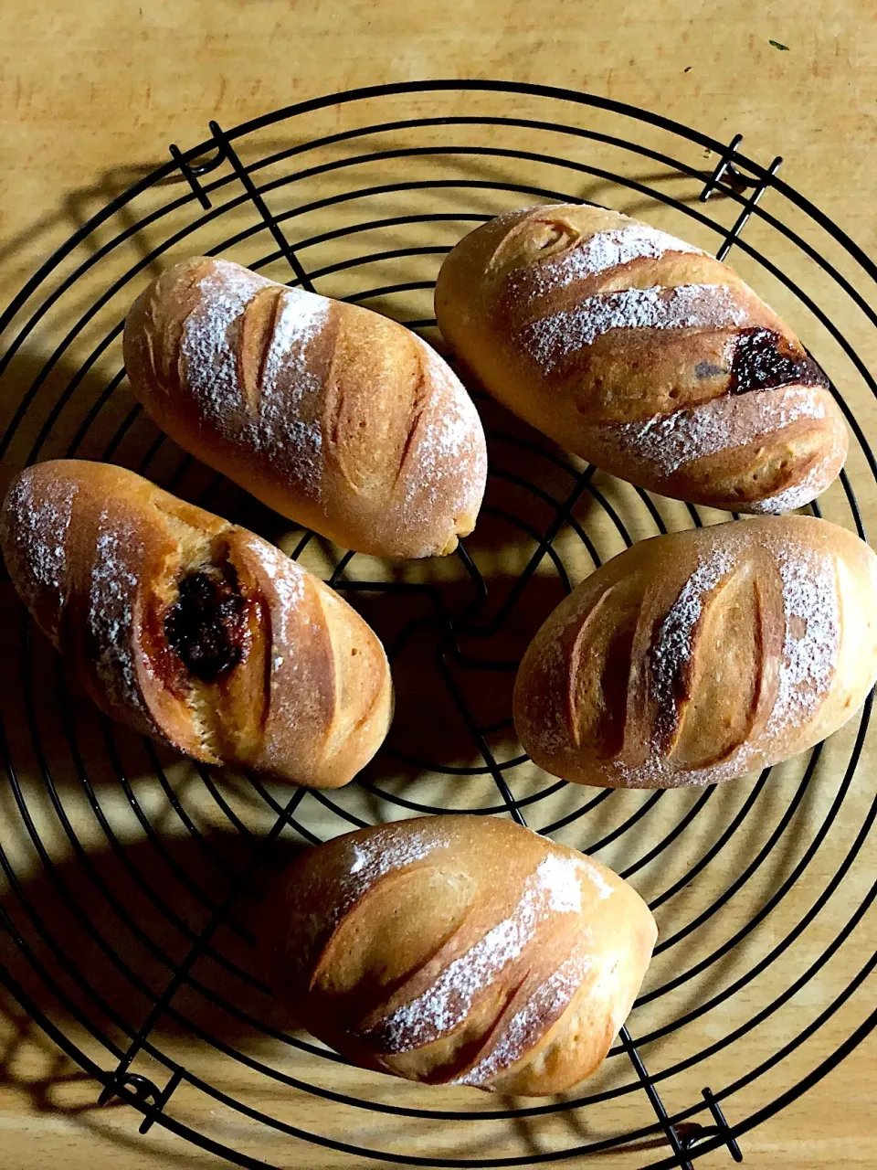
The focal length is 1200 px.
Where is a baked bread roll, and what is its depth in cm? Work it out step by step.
Pixel: (642, 358)
Endpoints: (456, 249), (839, 471)
Apparent span = sqrt((839 - 456)^2 + (471 - 249)^2) = 443 px
Real span: about 13.8 cm
Depth = focal length * real span / apparent span = 1200 * 13.8 / 443 = 37.4 cm
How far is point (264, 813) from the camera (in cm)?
41.8
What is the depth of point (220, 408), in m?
0.370
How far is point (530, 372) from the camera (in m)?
0.380
